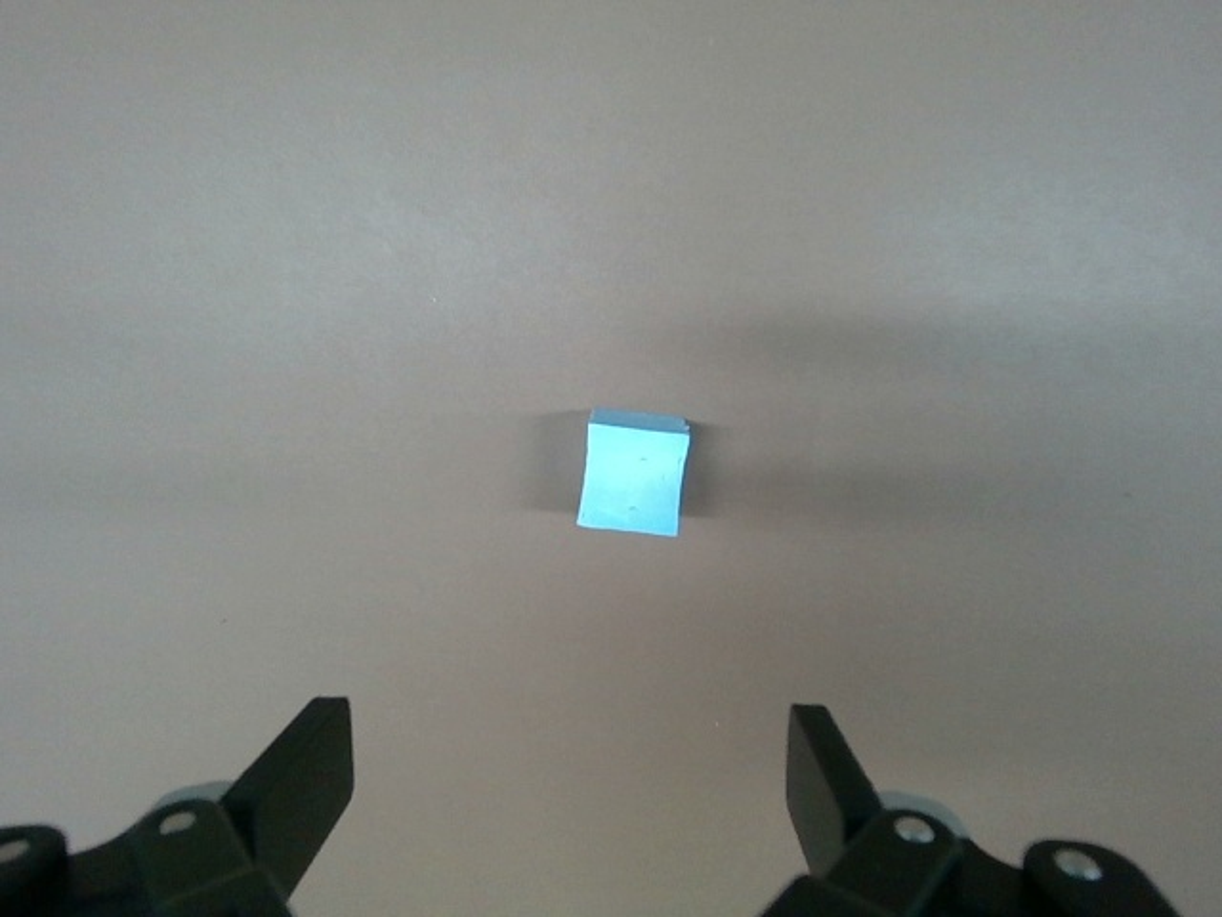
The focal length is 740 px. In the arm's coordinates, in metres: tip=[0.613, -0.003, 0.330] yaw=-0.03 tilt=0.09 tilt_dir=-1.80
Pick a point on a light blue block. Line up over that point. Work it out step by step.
Light blue block: at (634, 449)
Spot straight below the gripper: (608, 490)
Offset right in the image ≈ 0.015 m
Offset up in the image ≈ 0.023 m
Image right, in the arm's axes = (cos(yaw), sin(yaw)) = (cos(-0.03), sin(-0.03)) = (1.000, -0.030)
Image up, in the arm's axes = (-sin(yaw), cos(yaw)) = (0.030, 1.000)
Move = offset right · image right + offset up · image up = 0.015 · (1.000, -0.030) + 0.023 · (0.030, 1.000) = (0.016, 0.023) m
Target = tip + move = (0.613, -0.003) + (0.016, 0.023) = (0.629, 0.020) m
Distance to move = √(0.016² + 0.023²) = 0.028 m
Lined up to begin with (within 0.02 m)? 0.028 ≥ 0.02, so no
